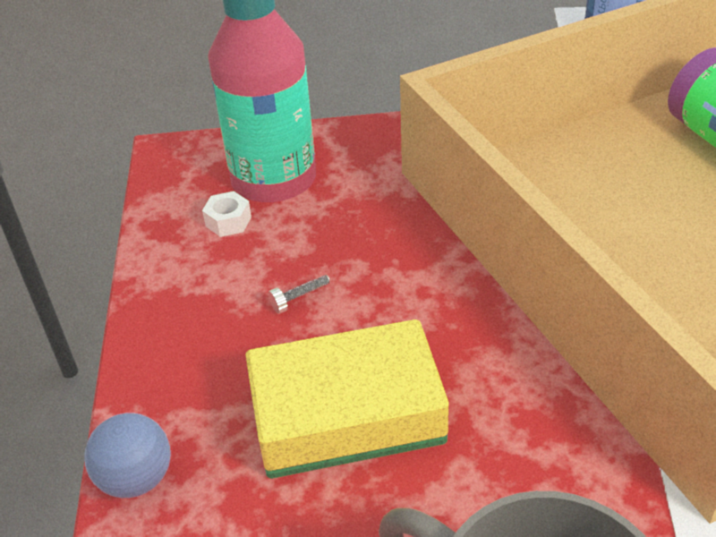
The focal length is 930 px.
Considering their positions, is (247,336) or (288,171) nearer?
(247,336)

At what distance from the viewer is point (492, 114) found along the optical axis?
2.001 ft

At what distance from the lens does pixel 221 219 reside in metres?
0.576

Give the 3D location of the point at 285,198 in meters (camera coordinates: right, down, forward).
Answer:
(-0.047, -0.046, 0.608)

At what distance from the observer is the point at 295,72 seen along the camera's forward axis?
0.556 meters

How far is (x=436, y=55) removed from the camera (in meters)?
2.342

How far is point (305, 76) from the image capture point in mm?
573

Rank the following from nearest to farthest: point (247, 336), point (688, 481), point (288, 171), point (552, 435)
point (688, 481) < point (552, 435) < point (247, 336) < point (288, 171)

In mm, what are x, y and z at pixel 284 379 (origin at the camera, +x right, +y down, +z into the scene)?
(-36, 55, 455)

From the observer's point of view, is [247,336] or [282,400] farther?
[247,336]

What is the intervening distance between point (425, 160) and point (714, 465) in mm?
260

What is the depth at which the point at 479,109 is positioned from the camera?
0.602 meters

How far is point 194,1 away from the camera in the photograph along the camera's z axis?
8.592 feet

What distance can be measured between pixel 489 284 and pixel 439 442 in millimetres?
120

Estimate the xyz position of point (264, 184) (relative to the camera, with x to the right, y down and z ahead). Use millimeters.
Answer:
(-60, -54, 598)

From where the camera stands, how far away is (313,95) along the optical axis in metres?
2.235

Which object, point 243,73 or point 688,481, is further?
point 243,73

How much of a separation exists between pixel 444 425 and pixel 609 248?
174 mm

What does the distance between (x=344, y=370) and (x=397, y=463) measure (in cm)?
5.3

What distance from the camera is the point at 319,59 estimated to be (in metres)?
2.354

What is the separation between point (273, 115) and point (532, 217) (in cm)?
17.9

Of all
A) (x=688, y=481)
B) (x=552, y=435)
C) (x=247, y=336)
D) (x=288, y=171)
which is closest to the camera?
(x=688, y=481)

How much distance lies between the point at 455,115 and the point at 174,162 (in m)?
0.215
